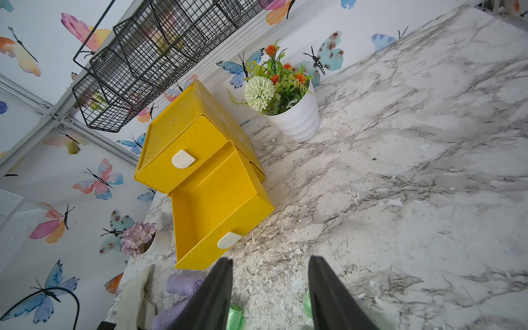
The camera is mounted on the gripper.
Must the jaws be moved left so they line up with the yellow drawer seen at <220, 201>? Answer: yes
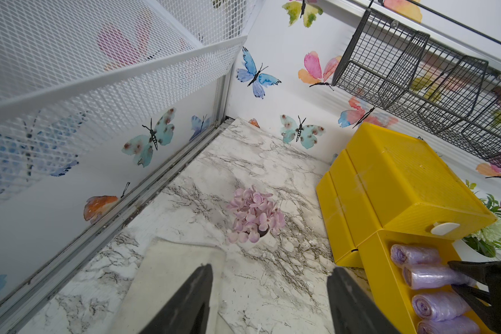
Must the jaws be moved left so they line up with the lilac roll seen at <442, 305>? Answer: no
